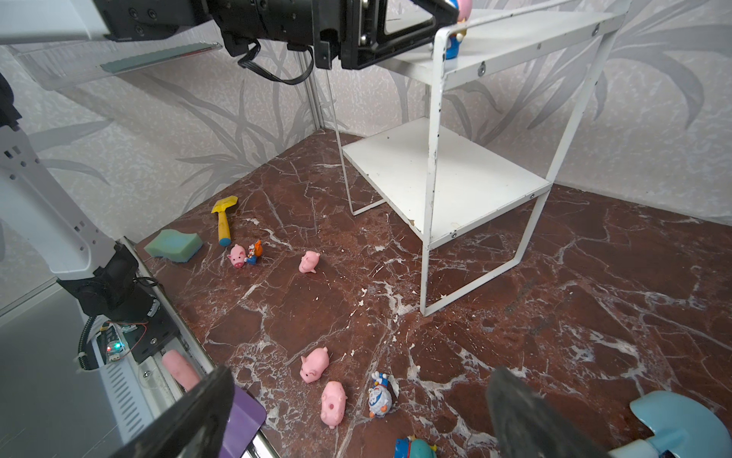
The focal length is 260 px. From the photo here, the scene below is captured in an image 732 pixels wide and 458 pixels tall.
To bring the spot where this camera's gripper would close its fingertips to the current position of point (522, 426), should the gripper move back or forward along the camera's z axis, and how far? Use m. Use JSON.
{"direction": "back", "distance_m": 0.021}

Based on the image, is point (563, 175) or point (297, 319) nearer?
point (297, 319)

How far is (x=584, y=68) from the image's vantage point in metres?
0.494

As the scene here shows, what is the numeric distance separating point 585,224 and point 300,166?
728mm

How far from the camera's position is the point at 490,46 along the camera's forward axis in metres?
0.223

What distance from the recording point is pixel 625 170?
0.535 meters

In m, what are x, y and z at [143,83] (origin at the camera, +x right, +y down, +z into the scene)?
(-0.523, -0.339, 0.631)

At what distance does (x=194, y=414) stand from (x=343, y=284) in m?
0.420

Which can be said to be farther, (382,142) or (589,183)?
(589,183)

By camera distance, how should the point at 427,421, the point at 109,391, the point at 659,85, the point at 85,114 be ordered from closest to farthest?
the point at 427,421 < the point at 109,391 < the point at 659,85 < the point at 85,114

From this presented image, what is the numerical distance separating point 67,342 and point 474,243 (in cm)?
79.8

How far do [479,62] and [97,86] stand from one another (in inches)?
31.36

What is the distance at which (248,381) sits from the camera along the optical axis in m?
0.392

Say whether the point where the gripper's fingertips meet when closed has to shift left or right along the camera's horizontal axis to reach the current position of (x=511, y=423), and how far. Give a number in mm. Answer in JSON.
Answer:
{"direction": "right", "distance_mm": 49}

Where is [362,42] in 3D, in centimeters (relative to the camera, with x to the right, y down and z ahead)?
(0.5, -13.8, 20.2)

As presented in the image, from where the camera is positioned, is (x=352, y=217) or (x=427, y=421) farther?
(x=352, y=217)

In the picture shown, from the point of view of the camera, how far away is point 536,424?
0.223 feet

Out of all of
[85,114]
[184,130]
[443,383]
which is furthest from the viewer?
[184,130]

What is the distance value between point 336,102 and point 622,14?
82.7 centimetres

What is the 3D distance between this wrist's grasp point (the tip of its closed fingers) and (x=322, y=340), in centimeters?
35.0

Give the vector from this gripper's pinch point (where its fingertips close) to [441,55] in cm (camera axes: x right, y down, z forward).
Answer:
(6.2, -16.7, 8.9)

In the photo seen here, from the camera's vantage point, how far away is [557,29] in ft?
0.743

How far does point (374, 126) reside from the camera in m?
0.897

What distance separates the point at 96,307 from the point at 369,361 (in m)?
0.439

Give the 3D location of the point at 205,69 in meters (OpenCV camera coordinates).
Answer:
(-0.421, -0.421, 0.718)

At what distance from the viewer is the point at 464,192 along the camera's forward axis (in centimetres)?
36.4

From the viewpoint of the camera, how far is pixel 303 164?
0.833m
